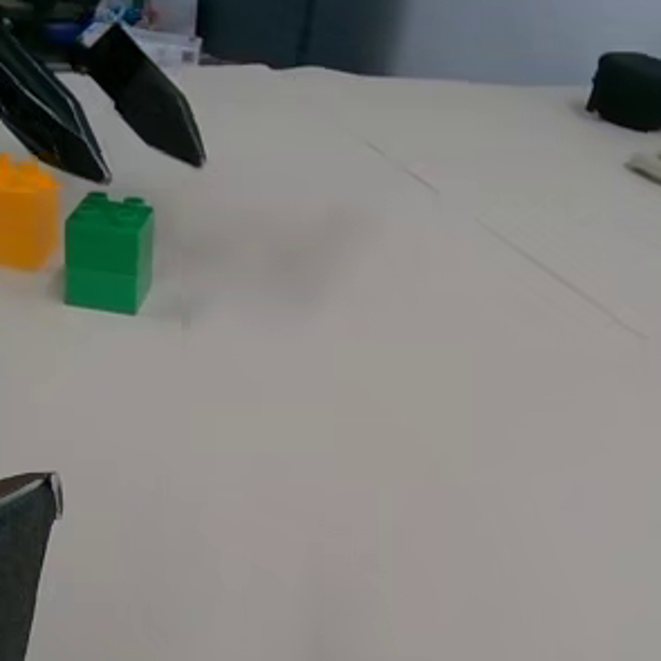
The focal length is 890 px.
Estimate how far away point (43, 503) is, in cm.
9.2
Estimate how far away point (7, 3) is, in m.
0.357
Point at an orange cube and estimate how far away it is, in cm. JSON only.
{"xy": [14, 198], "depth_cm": 36.2}
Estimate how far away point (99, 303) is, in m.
0.361
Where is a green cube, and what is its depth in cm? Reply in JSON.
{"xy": [108, 236], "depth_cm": 34.5}
